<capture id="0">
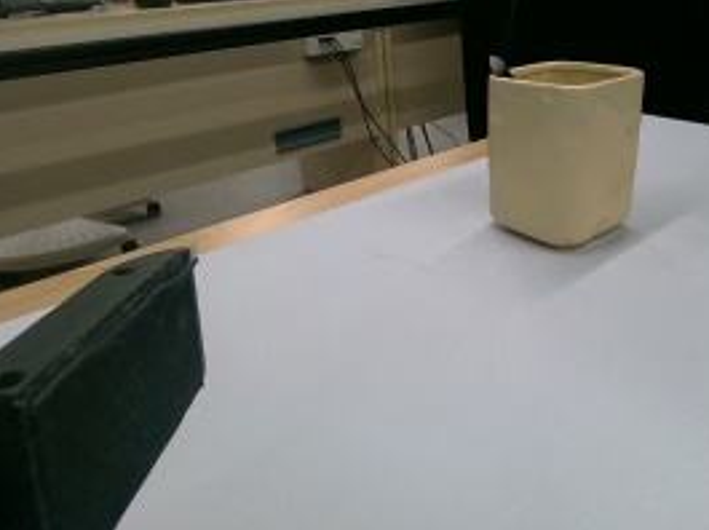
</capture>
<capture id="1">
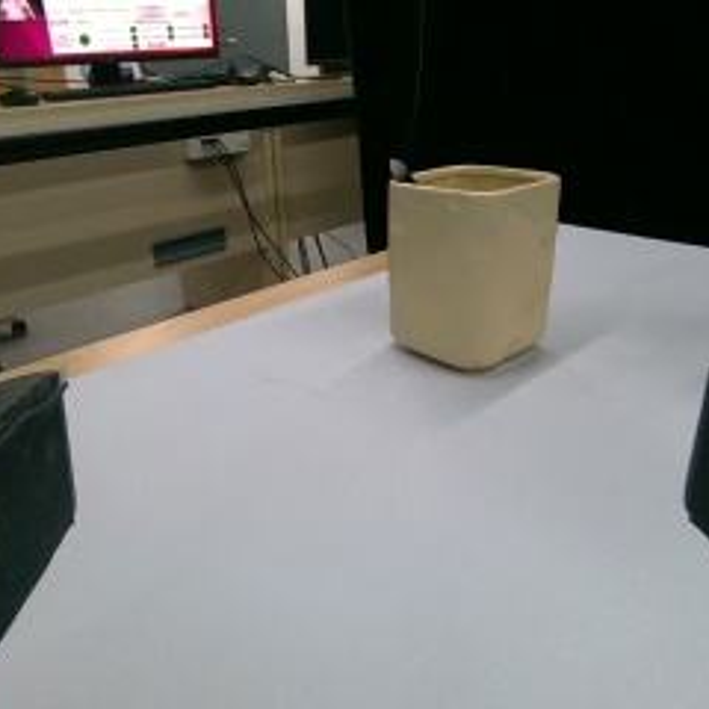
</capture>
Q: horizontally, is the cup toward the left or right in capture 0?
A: right
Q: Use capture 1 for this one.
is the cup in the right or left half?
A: right
